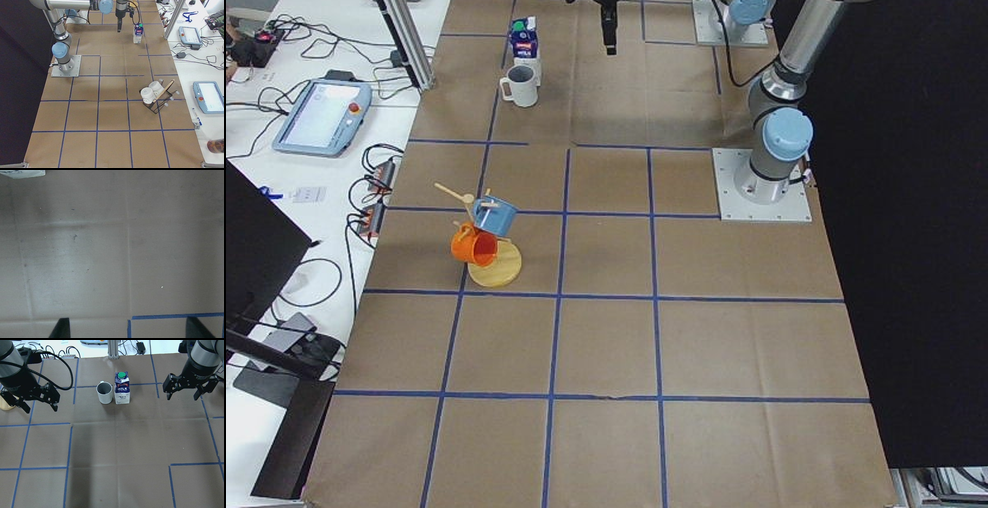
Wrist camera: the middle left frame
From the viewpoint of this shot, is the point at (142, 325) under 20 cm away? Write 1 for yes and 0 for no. 0
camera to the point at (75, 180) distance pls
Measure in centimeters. roughly 41 cm
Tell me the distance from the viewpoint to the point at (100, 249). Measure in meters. roughly 0.44 m
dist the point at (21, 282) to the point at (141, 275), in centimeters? roughly 29 cm
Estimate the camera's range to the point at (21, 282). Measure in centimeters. roughly 46 cm
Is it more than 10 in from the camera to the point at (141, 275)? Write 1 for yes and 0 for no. 1
